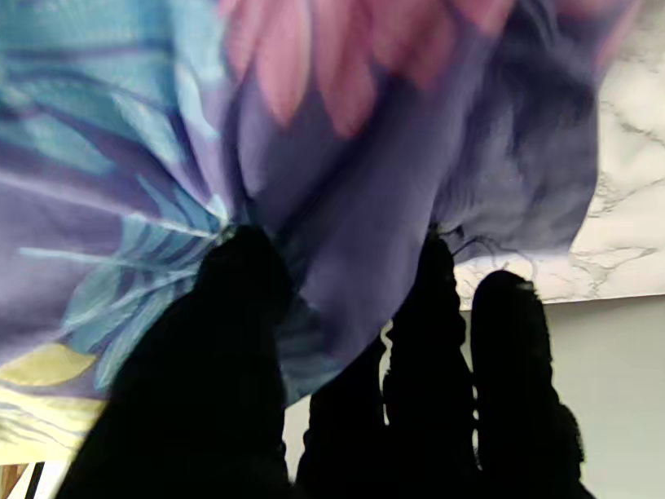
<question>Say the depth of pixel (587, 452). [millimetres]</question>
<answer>About 376 mm</answer>
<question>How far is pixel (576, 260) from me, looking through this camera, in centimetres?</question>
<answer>About 34.7 cm</answer>
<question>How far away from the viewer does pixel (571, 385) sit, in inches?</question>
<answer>About 16.0 in</answer>
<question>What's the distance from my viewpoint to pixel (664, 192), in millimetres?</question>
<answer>About 256 mm</answer>
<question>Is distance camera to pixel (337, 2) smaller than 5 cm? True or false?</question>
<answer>False</answer>
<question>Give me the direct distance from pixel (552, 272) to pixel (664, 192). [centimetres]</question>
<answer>About 12.6 cm</answer>
